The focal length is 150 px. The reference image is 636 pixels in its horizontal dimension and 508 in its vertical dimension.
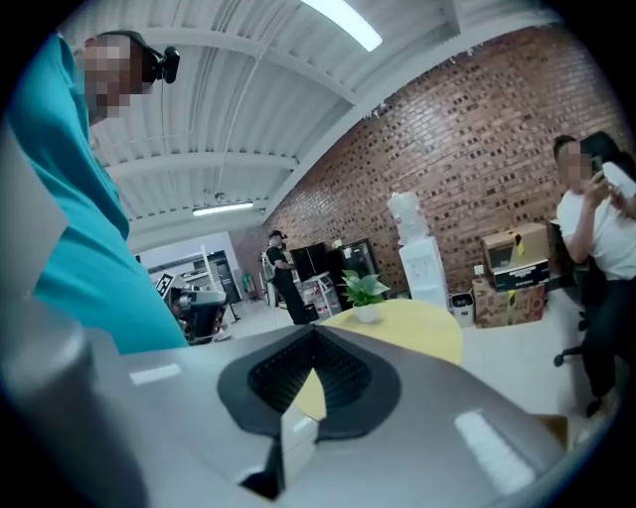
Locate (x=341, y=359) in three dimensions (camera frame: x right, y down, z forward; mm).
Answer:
(14, 65, 75)

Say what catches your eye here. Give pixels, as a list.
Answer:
- table (422, 321)

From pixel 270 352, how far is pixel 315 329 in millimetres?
38

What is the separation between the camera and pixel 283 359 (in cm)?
7.1

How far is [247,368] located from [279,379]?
0.025 meters

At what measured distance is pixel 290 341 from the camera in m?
0.081

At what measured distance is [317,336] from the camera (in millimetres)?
97

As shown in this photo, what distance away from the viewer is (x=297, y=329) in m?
0.096

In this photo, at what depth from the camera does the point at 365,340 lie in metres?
0.081

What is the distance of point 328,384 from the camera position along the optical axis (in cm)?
8.3

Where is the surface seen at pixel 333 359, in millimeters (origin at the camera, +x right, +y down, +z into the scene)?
(10, 70, 81)

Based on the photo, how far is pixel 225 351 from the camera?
0.205ft

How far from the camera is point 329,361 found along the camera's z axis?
0.085 meters
